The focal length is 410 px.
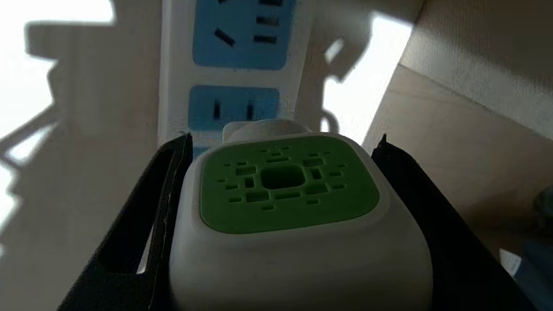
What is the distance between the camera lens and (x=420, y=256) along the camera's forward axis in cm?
7.3

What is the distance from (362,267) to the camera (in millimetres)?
69

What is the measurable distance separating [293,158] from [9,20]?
119 millimetres

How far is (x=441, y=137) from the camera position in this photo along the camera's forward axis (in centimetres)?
111.9

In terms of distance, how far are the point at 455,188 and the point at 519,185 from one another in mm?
236

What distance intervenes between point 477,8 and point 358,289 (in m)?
0.139

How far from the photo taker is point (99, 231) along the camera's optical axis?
191 millimetres

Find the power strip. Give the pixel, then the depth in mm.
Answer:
[235,28], 142 mm

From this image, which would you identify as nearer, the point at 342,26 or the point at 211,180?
the point at 211,180

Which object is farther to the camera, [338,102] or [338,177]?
[338,102]

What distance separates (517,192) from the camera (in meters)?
1.338

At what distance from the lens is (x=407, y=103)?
103.9 cm

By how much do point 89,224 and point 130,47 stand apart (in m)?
0.087

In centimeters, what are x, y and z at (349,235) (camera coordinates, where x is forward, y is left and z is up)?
(7.1, -1.2, -1.4)

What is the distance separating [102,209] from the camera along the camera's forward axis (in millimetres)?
185

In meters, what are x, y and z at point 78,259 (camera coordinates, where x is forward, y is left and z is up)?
(0.196, 0.098, -0.052)

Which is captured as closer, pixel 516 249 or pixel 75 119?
pixel 75 119

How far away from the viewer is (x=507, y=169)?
1.261 m
